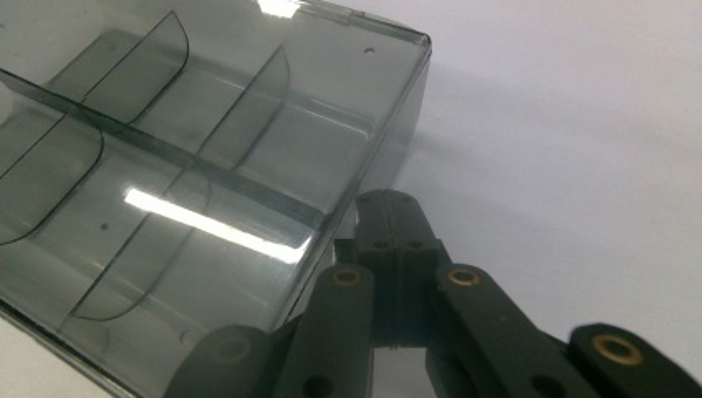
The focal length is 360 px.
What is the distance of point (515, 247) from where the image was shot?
13.0 cm

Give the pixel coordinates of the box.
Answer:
(206,166)

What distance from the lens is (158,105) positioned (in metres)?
0.172

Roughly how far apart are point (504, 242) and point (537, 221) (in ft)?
0.053

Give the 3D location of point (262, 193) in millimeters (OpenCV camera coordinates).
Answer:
(-35, -2, 142)

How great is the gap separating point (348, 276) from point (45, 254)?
0.412 feet

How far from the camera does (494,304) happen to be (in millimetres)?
63

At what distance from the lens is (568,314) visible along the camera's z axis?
4.69 inches

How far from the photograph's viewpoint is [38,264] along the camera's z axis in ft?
0.421

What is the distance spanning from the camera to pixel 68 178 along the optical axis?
0.509 feet

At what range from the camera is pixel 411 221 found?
8.9 centimetres

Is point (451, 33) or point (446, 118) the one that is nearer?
point (446, 118)

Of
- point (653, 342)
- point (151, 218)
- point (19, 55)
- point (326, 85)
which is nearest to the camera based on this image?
point (653, 342)

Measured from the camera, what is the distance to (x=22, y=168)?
161mm

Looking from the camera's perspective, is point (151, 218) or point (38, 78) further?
point (38, 78)

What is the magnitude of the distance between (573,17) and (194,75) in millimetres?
194

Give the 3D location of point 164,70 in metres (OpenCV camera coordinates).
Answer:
(-0.094, -0.065, 0.181)

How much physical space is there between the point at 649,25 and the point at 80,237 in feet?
0.889
